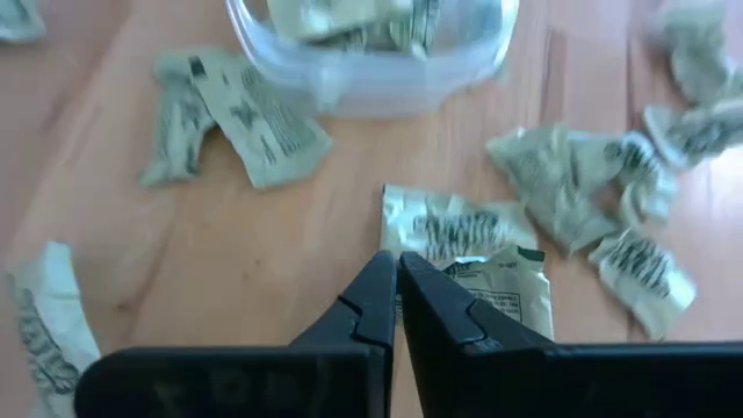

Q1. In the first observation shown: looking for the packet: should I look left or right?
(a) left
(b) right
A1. b

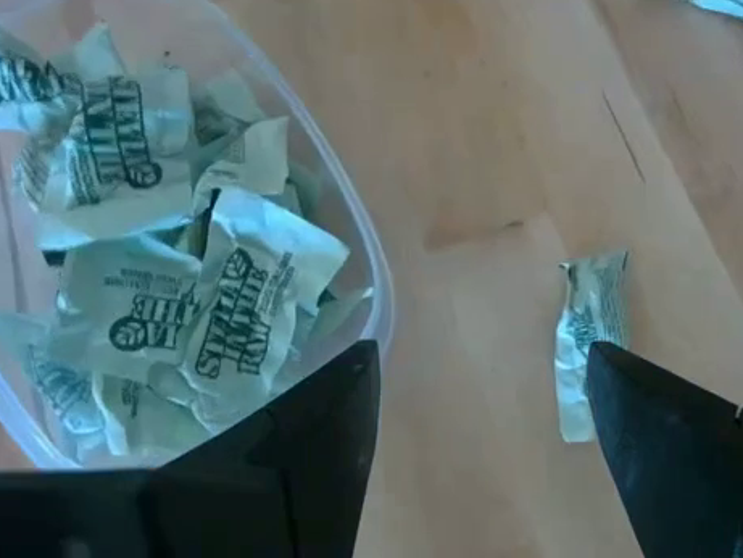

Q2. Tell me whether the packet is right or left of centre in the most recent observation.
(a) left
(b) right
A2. a

